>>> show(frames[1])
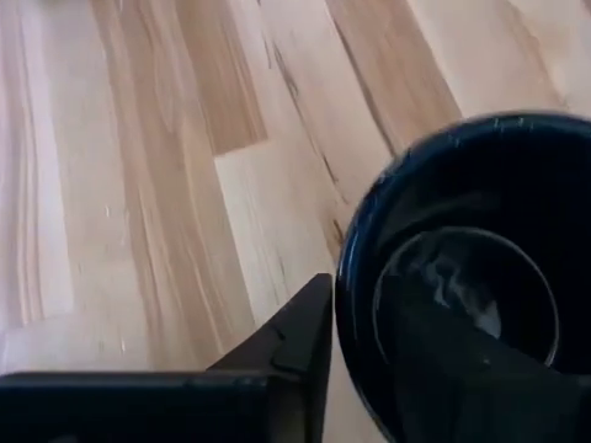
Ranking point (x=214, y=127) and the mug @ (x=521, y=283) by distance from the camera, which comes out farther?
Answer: point (x=214, y=127)
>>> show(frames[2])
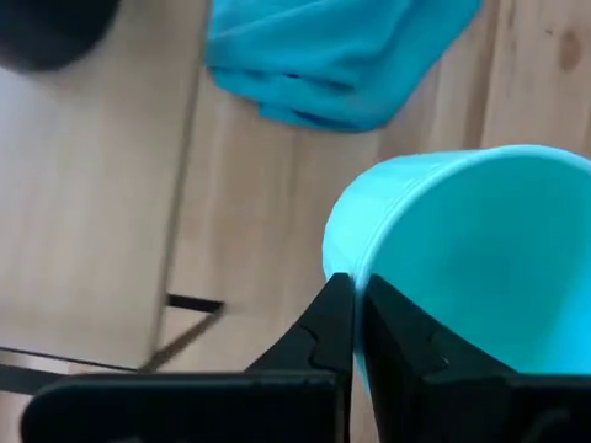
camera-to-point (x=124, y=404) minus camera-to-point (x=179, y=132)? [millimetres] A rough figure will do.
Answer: -171 millimeters
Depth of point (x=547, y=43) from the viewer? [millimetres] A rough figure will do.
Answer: 323 millimeters
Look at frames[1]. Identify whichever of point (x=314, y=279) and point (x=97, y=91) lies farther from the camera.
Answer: point (x=97, y=91)
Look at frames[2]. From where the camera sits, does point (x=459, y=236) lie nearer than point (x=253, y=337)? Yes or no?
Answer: yes
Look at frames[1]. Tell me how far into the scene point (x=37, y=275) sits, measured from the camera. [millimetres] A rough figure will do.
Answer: 220 millimeters
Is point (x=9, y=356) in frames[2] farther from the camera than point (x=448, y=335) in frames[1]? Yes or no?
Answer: yes
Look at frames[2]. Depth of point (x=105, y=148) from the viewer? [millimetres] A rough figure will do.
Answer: 212 millimeters
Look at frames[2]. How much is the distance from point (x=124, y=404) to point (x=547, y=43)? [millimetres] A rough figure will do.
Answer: 405 millimeters
